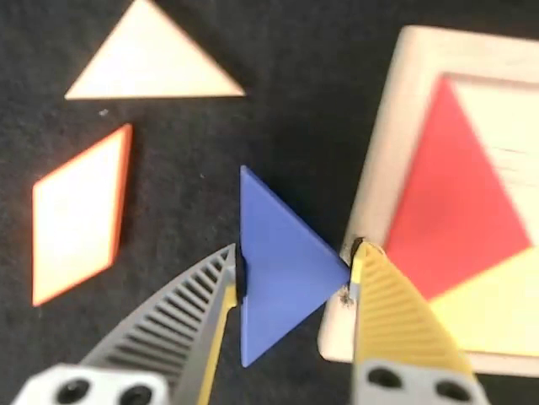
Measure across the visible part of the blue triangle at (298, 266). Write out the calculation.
True size ~ 3.1 cm
Endpoints: (245, 266), (346, 266)
Size in pixels = 346 - 245 = 101 px
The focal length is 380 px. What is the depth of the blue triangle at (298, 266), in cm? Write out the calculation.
Distance = focal length * true size / size in pixels = 380 * 3.1 / 101 = 11.7 cm
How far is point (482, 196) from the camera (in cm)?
11.9
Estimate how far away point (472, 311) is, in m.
0.15
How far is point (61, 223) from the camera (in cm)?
12.0
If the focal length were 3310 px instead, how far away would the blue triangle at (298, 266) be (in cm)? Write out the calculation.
Distance = focal length * true size / size in pixels = 3310 * 3.1 / 101 = 101.6 cm
